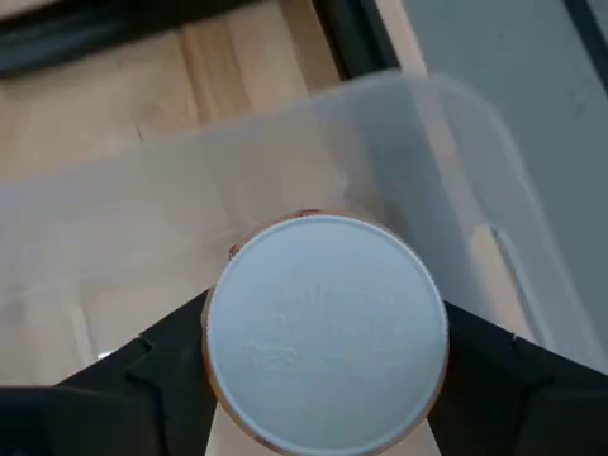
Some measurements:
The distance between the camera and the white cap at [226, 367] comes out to 3 inches.
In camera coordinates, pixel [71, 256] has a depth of 6 inches.
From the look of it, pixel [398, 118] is 4 inches from the camera.
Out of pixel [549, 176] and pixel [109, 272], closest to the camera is pixel [109, 272].
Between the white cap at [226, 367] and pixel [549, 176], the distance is 45 inches.
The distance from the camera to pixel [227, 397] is 3 inches.
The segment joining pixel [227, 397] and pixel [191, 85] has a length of 6 inches.
